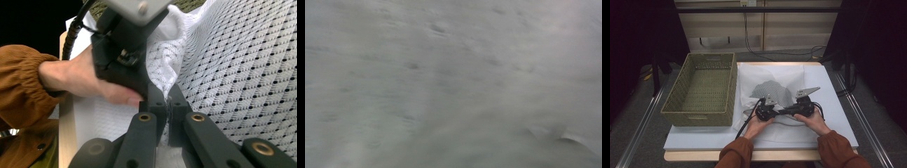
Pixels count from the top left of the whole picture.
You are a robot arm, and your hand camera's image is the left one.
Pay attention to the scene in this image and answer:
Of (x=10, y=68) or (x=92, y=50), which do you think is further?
(x=10, y=68)

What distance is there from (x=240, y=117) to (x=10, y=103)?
25.5cm

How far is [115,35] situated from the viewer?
112 mm

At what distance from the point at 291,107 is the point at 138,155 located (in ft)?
0.345

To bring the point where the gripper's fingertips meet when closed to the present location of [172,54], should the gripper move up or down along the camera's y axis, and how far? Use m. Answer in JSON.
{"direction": "up", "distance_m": 0.033}

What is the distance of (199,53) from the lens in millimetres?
165

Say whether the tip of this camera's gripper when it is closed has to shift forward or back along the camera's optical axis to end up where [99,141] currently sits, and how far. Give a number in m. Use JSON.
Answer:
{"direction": "back", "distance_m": 0.052}

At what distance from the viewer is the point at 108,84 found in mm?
145

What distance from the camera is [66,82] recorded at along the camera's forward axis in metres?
0.180

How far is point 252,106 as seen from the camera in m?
0.110

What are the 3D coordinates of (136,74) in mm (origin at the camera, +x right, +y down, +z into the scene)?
(-10, -8, 133)

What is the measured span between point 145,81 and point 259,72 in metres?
0.081

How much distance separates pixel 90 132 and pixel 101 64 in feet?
0.408

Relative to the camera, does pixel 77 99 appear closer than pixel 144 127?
No

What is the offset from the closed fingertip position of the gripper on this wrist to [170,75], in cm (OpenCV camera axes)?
(0.9, -1.3, 1.0)

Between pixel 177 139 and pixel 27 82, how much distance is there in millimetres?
204

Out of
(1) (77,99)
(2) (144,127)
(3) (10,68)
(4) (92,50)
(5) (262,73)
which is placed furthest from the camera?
(1) (77,99)

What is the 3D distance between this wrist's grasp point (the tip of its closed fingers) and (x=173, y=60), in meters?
0.040

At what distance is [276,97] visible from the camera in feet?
0.325

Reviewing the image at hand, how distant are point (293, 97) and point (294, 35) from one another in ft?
0.126

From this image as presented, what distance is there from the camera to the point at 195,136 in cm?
6.2

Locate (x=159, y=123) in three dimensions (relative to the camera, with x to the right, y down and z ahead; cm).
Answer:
(0.7, 2.3, 8.7)

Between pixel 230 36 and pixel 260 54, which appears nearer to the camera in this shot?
pixel 260 54

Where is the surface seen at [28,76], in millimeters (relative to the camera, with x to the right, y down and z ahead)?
(-153, -10, 193)

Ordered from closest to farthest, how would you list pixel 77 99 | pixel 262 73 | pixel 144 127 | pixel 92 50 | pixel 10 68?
pixel 144 127 → pixel 262 73 → pixel 92 50 → pixel 10 68 → pixel 77 99

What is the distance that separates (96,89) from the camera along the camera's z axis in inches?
6.13

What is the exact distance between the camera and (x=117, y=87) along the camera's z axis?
14.3cm
